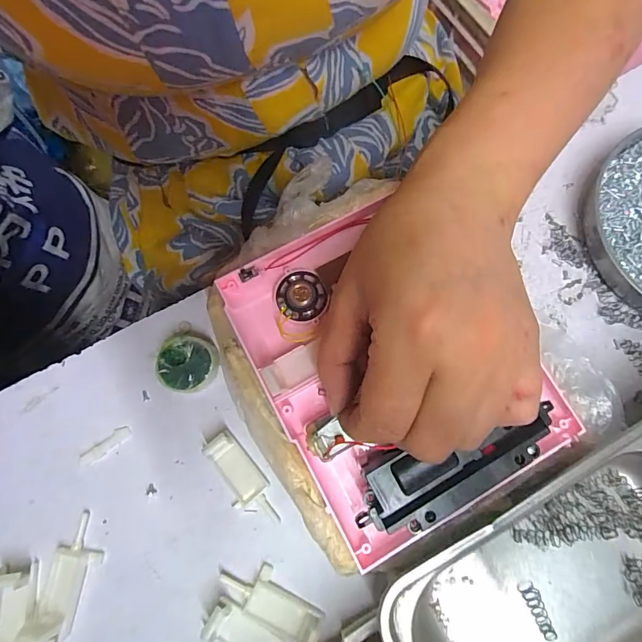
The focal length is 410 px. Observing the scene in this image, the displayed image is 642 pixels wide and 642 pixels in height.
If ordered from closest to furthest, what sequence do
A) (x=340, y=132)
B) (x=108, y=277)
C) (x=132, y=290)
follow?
(x=340, y=132)
(x=108, y=277)
(x=132, y=290)

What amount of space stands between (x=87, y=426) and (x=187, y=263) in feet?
0.468

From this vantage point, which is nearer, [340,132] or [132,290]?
[340,132]

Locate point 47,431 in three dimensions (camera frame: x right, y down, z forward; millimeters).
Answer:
(-163, 65, 263)

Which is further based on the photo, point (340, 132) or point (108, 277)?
point (108, 277)

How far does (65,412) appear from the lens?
26.5 centimetres

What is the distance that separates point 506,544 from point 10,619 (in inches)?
10.55

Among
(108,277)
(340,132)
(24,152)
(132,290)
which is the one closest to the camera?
(340,132)

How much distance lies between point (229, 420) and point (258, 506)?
5.1cm

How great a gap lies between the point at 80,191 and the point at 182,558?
24.77 inches

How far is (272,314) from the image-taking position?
23.8 cm

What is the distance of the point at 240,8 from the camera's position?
0.576ft

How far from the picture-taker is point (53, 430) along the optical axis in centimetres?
26.3

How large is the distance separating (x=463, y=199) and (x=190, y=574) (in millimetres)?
244

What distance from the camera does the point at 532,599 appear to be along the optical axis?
215 mm

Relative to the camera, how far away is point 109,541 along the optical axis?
0.812 ft

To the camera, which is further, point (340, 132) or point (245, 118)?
point (340, 132)

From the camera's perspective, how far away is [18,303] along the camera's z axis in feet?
1.898

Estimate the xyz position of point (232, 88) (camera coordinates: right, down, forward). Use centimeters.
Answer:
(-5.5, -14.7, 25.6)

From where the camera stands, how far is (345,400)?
188 millimetres

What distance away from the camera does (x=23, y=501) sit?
10.00 inches

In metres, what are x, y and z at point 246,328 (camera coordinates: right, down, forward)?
(-0.041, 0.003, 0.237)

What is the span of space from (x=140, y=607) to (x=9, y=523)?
3.52 inches
